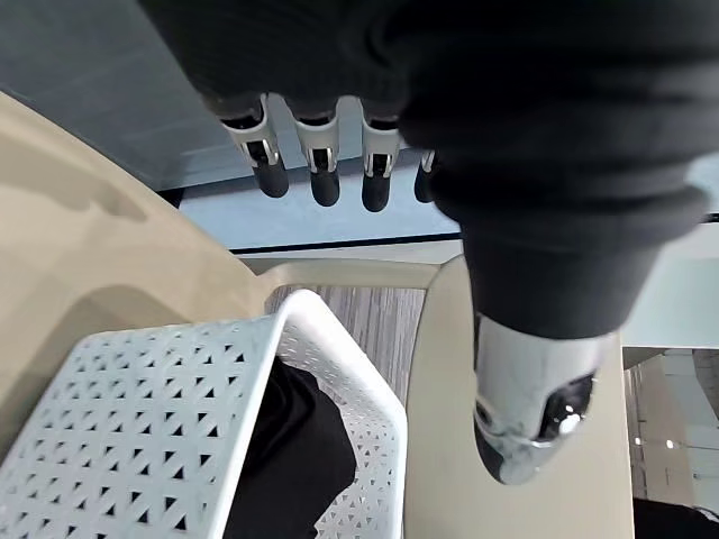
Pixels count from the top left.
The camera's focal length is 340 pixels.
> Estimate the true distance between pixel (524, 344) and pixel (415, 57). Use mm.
Somewhere around 66 mm.
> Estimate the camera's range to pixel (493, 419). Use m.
The camera is 0.107 m from pixel (493, 419).
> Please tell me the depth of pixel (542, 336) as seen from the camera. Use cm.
Estimated at 7.8 cm.
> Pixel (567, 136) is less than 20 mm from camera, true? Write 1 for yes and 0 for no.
0
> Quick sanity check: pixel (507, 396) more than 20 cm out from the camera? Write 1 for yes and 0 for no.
0
